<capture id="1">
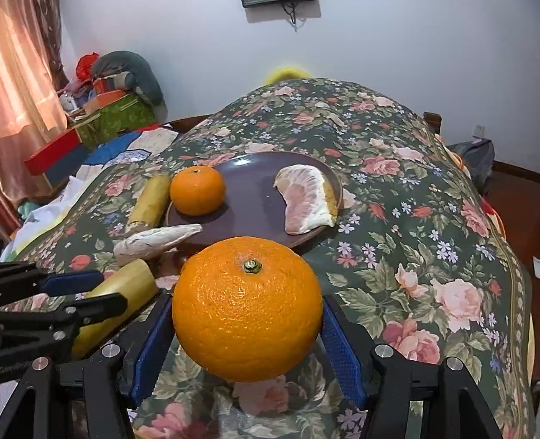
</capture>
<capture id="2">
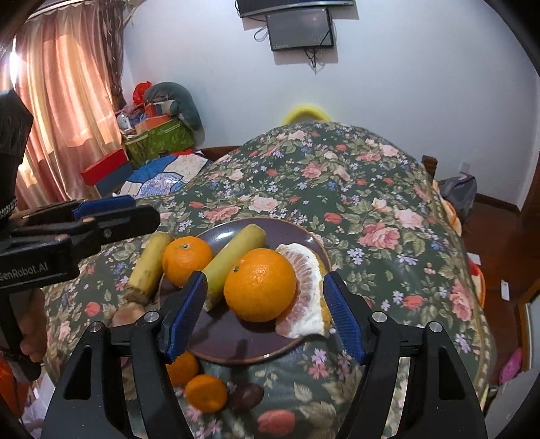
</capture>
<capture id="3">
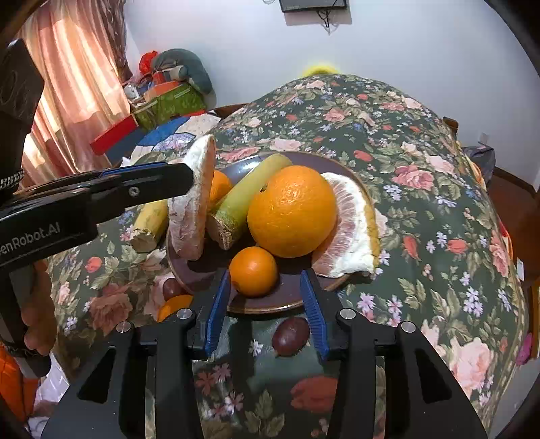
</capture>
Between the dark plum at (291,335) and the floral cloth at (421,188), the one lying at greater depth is the floral cloth.
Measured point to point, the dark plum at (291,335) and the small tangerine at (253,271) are 2 inches apart.
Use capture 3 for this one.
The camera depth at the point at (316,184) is 5 inches.
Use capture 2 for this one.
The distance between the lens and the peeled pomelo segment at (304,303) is 7 inches.
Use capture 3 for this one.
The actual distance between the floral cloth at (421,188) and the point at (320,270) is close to 7 inches.
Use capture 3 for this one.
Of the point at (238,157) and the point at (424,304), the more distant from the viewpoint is the point at (238,157).
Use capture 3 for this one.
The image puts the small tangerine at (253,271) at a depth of 5 inches.
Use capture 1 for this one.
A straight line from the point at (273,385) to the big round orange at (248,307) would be 3 inches long.
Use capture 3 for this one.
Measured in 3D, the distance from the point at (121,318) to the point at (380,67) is 60 inches.
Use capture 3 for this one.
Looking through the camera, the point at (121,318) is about 6 inches away.
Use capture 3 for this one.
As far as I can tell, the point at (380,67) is 34 inches from the camera.
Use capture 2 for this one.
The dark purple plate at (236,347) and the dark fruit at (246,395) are 2 inches apart.
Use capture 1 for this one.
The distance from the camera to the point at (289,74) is 53 inches.
